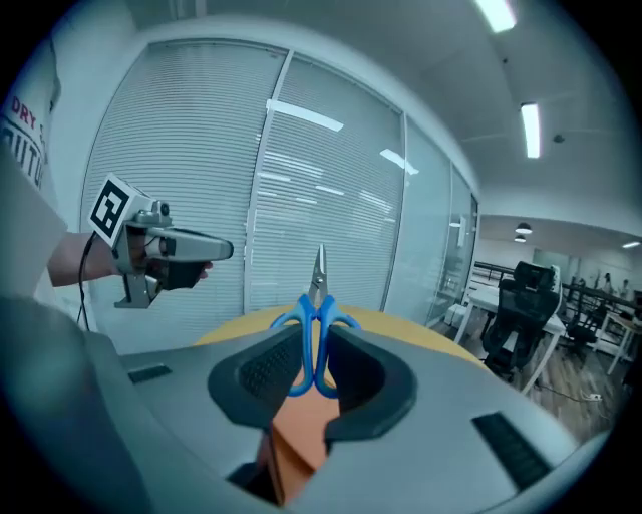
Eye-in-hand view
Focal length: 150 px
[request] Does the point at (x=196, y=209) sit beyond the 30 centimetres mark from the camera?
[reply] Yes.
[request] does the point at (x=397, y=184) exceed 60 centimetres in distance from the camera
[reply] Yes.
[request] I want to know how far the point at (x=437, y=151) is from the camera. Answer in centimeters. Use a full sentence.
[reply] The distance from the camera to the point at (x=437, y=151) comes out to 133.7 centimetres.
[request] For this image, determine the depth of the point at (x=398, y=253). Answer in centimeters. Use a full sentence.
[reply] The range from the camera to the point at (x=398, y=253) is 119.4 centimetres.
